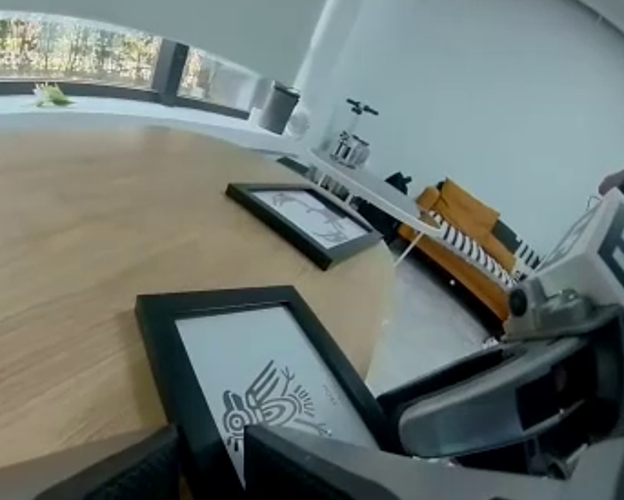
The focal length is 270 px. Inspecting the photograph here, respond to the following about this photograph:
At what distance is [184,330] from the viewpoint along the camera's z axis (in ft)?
0.374

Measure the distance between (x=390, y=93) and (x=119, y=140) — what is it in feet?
9.184

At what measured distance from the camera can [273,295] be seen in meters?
0.158

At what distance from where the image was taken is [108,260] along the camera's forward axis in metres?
0.143

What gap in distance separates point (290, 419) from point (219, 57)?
5.131 feet

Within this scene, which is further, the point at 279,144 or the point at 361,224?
the point at 279,144

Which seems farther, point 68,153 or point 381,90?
point 381,90

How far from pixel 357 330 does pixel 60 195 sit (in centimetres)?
28.0

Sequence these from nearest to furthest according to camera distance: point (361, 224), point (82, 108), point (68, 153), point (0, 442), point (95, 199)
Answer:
point (0, 442) → point (95, 199) → point (68, 153) → point (361, 224) → point (82, 108)

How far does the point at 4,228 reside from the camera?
110 millimetres

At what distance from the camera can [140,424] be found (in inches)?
3.25

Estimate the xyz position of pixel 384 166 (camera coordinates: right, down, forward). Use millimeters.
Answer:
(718, -800, 2789)

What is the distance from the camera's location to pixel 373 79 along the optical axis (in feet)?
7.848

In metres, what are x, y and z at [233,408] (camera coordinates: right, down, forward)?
(-0.030, 0.068, 0.102)

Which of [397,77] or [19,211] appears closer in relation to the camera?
[19,211]

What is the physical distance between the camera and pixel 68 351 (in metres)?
0.085

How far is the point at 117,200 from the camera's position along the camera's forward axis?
203 millimetres

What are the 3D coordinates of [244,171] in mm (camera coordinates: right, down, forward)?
(-104, -131, 445)

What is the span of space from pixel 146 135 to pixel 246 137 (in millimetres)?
1084

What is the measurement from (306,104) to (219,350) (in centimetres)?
207.8

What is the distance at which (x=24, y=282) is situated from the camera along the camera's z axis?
0.094 metres

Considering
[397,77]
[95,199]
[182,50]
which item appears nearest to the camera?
[95,199]

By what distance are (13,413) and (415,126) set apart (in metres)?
3.039
